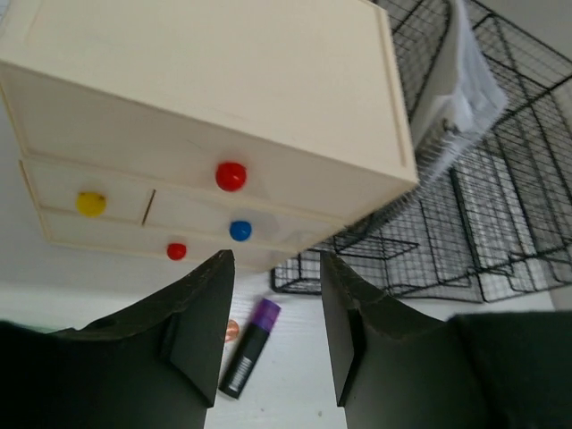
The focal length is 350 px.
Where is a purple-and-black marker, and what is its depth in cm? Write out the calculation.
Pixel: (248, 349)
Opposite edges: (227, 393), (272, 302)
Size in pixels = sqrt((272 - 227)^2 + (393 - 302)^2) = 102 px
Physical size ≈ 10.3 cm
Distance from the camera = focal length * physical size / size in pixels = 350 * 10.3 / 102 = 35.3 cm
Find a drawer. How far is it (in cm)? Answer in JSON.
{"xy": [56, 185], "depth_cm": 22.6}
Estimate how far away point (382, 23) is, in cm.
28.4
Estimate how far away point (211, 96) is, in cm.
17.7
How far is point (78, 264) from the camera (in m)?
0.33
